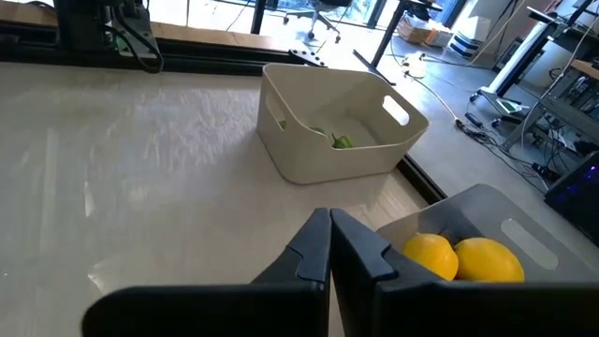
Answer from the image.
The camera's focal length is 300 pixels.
**What's the distance from my viewpoint to the spot at (376, 121), in cm?**
Its depth is about 46.3 centimeters.

**distance from camera to the spot at (98, 196), in cm?**
The spot at (98, 196) sits about 26.4 centimeters away.

**camera to the spot at (461, 227) distance pls
[cm]**
Somewhere near 34.1 centimeters.

